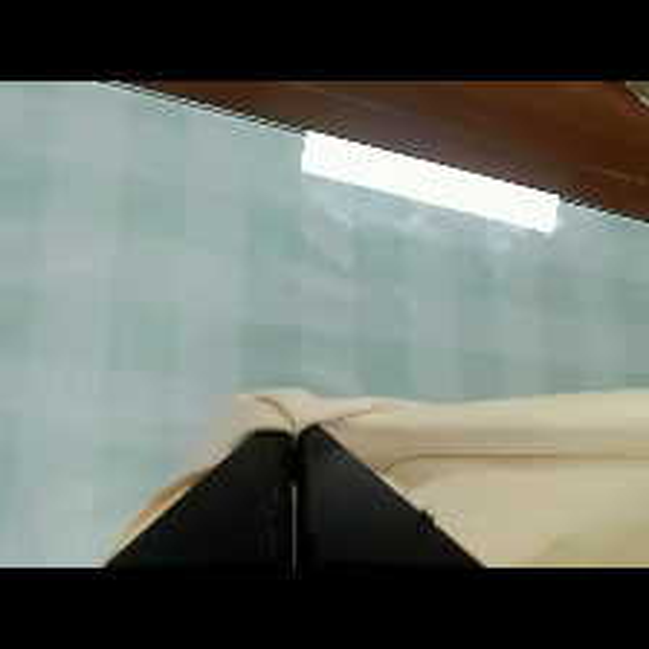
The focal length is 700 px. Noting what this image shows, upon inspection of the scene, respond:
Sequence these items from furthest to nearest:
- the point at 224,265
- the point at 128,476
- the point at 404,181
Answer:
the point at 404,181, the point at 224,265, the point at 128,476

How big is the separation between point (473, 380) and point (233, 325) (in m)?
0.177

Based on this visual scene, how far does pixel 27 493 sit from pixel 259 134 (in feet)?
0.884

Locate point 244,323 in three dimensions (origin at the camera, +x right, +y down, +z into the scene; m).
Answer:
(-0.035, -0.008, 0.422)

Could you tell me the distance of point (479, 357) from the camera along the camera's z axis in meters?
0.491

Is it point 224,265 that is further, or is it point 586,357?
point 586,357

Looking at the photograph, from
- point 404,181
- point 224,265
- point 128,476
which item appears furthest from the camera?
point 404,181

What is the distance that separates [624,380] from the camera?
1.790 ft

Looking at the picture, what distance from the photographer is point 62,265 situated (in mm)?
385

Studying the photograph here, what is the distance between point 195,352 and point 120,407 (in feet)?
0.178

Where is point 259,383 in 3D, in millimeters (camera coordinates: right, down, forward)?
(-25, 29, 414)

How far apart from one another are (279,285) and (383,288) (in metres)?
0.077

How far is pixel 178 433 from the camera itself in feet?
1.258

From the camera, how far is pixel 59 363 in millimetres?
368

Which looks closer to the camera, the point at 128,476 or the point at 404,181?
the point at 128,476

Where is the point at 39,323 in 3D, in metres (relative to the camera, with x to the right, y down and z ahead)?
(-0.140, -0.007, 0.370)

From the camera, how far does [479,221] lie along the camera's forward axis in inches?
20.79

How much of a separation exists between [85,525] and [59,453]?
39 millimetres

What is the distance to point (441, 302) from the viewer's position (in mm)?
491

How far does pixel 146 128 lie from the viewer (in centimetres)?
43.4

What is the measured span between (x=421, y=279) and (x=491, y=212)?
0.095 m

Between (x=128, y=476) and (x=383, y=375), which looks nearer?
(x=128, y=476)

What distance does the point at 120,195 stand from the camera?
413mm
